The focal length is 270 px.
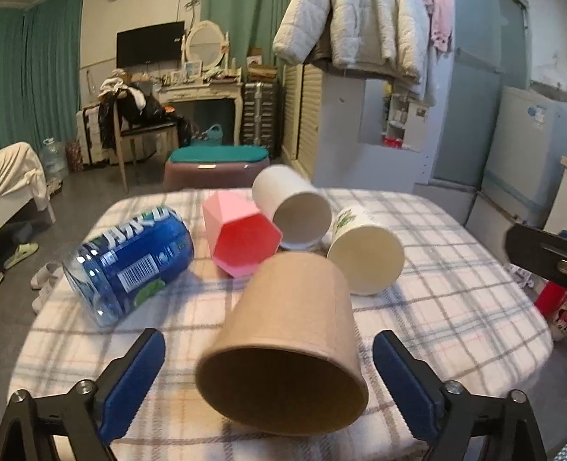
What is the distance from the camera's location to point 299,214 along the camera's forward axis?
280 millimetres

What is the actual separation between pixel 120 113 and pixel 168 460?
1875mm

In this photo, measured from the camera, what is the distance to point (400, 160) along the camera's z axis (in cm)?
133.0

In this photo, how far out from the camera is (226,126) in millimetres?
2376

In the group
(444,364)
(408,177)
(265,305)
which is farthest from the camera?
(408,177)

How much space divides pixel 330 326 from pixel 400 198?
0.421 m

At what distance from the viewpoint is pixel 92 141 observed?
2.048m

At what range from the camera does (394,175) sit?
4.499 ft

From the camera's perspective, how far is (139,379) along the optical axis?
75mm

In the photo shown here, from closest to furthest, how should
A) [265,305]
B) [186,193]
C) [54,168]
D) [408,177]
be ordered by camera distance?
[265,305] → [186,193] → [408,177] → [54,168]

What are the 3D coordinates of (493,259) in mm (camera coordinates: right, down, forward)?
(330, 34, 319)

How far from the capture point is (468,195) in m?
1.523

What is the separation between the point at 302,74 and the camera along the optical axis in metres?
1.723

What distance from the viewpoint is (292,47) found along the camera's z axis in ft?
2.569

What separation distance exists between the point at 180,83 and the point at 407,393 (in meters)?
2.597

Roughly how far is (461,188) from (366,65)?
3.590ft

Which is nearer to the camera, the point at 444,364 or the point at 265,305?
the point at 265,305

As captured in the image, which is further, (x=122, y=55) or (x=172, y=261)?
(x=122, y=55)

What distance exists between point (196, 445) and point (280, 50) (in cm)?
102.8

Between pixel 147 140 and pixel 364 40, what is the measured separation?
220.4 centimetres

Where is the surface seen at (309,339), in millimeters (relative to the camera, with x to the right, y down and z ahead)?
(11, 42, 97)

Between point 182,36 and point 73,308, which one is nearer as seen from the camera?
point 73,308

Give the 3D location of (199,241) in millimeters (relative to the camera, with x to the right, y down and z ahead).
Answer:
(-98, 11, 302)
